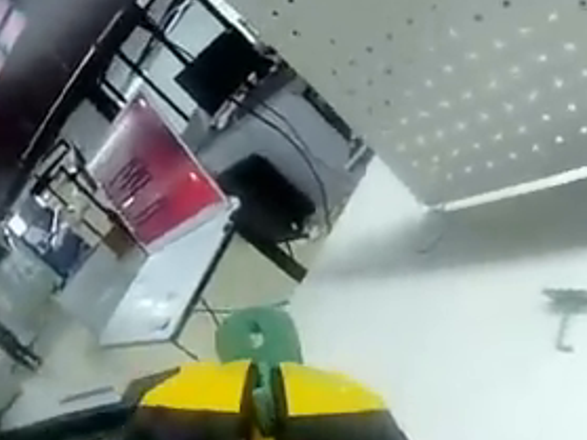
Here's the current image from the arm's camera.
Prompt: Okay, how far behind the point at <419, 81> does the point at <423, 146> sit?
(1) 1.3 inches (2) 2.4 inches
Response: 2

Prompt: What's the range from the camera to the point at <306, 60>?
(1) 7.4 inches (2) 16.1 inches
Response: 2

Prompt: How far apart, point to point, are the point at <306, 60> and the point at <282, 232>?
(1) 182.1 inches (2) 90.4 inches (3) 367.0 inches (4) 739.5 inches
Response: 2

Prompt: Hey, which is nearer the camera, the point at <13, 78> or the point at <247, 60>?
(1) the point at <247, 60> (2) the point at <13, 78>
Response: 2

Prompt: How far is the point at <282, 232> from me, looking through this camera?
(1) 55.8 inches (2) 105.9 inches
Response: 2

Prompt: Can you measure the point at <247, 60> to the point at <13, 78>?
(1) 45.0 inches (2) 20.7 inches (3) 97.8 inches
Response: 3

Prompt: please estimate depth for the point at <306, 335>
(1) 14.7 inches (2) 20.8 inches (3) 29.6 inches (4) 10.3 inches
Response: 2

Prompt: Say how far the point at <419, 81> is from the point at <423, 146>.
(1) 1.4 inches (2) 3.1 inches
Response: 2

